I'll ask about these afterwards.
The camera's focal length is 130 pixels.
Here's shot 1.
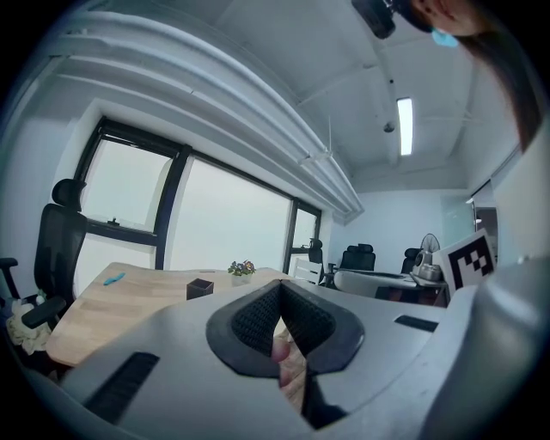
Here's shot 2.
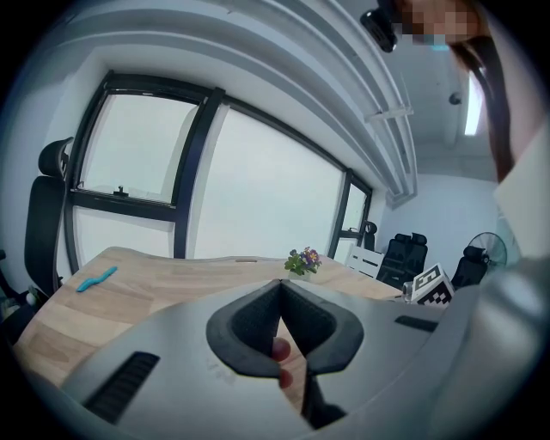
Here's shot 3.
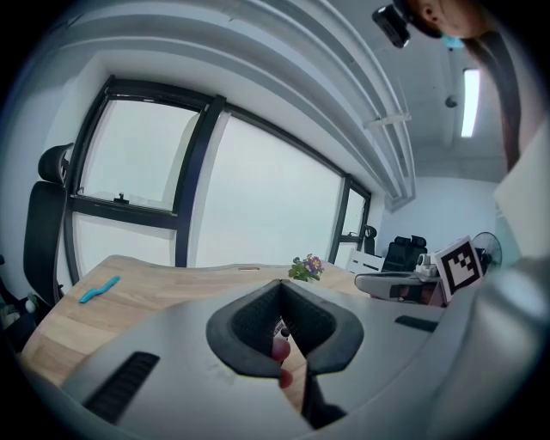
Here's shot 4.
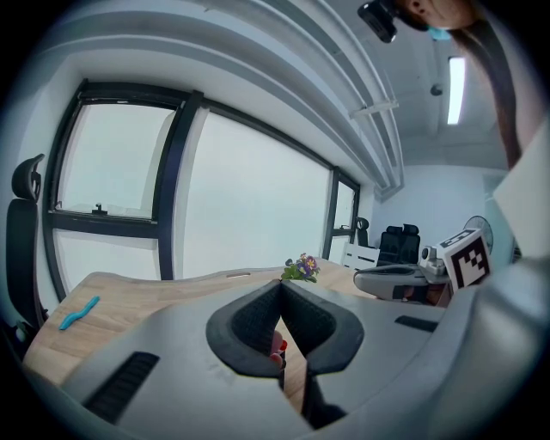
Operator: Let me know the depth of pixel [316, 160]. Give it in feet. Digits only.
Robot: 4.5
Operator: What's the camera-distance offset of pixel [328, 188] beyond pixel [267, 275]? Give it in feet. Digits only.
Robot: 3.2
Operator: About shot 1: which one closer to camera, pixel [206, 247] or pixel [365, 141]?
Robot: pixel [206, 247]
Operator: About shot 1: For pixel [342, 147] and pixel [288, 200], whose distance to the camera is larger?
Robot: pixel [342, 147]
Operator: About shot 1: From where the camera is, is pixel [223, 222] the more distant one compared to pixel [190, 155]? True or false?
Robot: True
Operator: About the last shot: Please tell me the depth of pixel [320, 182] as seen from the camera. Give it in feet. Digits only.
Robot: 5.0
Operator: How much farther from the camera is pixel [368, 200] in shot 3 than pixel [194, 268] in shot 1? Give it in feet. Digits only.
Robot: 3.0
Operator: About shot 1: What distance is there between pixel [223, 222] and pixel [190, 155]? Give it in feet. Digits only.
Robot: 2.5
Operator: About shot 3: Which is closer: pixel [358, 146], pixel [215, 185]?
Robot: pixel [215, 185]
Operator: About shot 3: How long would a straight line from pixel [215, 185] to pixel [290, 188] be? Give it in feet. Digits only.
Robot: 2.1
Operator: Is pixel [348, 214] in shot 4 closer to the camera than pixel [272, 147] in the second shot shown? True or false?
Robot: False
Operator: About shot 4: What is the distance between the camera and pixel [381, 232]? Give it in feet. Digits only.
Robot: 8.1
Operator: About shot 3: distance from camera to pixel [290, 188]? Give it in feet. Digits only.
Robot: 3.9
